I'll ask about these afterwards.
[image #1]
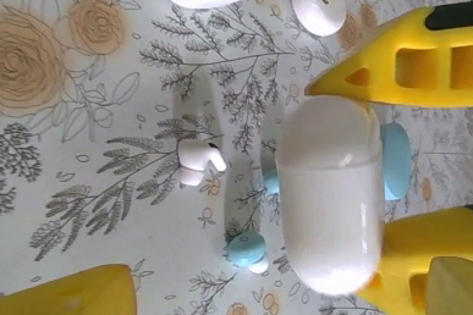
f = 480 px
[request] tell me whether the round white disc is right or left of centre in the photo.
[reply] right
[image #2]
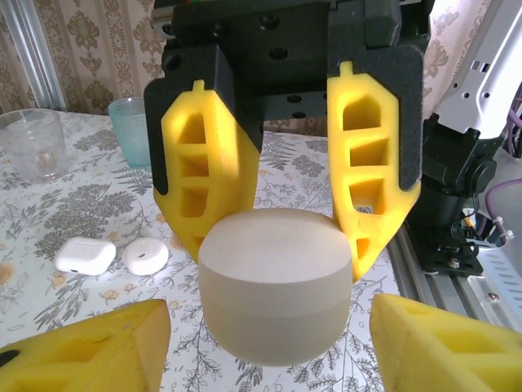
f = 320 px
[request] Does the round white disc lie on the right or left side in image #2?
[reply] left
